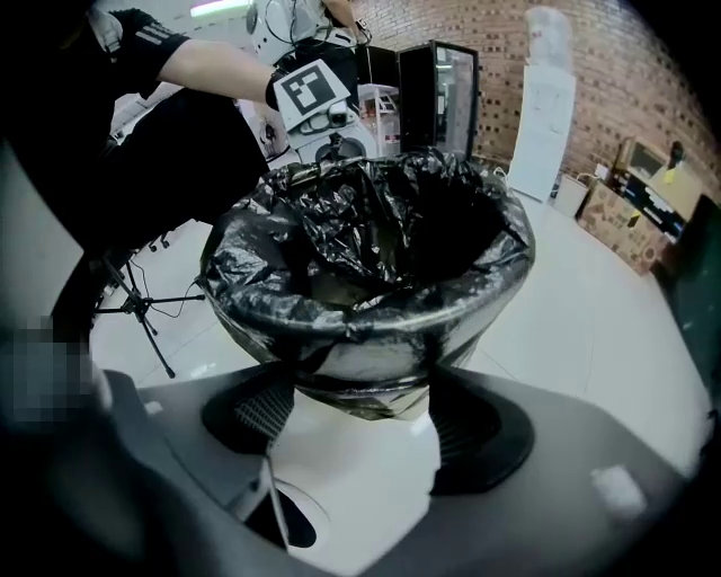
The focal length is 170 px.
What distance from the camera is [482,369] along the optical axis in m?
0.275

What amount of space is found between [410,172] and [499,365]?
0.392 m

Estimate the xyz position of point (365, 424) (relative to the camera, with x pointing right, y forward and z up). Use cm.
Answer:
(0.9, 24.8, -24.8)

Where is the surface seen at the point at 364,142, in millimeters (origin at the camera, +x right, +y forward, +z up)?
(6, 209, 207)

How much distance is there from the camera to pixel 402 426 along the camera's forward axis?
0.778 ft

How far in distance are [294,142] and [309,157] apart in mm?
31

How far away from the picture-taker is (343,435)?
9.30 inches

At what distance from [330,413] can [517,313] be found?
0.483 metres

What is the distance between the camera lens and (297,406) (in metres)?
0.275

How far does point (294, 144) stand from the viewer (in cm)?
19.7

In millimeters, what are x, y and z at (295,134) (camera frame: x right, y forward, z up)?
(-91, 186, 209)

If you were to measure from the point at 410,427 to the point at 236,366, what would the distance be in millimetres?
400

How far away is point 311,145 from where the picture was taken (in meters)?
0.201

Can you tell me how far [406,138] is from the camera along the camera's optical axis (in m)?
1.283

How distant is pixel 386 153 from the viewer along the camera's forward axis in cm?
162.0

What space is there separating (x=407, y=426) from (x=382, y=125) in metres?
2.176

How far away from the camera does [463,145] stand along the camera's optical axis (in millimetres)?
1098
